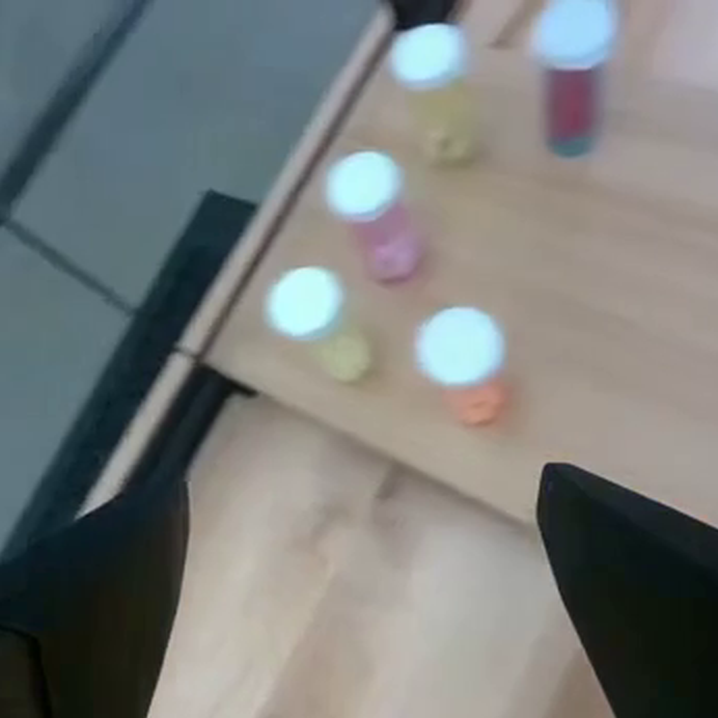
Q1. Which is horizontally closer to the right edge of the image, the yellowish bottle at <428, 54> or the small bottle at <304, 301>?
A1. The yellowish bottle.

Q2. From the camera's view, the space between the yellowish bottle at <428, 54> and the small bottle at <304, 301> lies on which side of the yellowish bottle at <428, 54>, right or left?
A2. Left.

